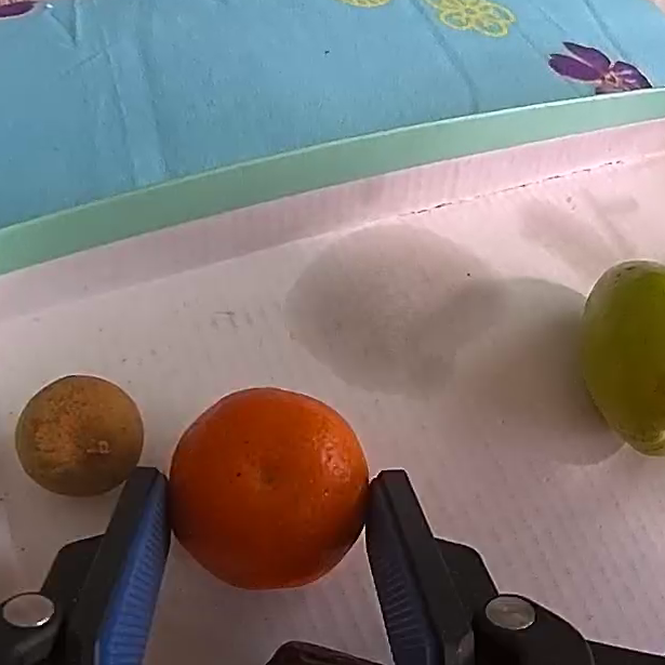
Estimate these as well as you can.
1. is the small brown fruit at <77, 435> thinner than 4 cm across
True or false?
true
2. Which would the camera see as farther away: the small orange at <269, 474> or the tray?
tray
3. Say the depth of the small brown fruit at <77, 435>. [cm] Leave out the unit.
12.5
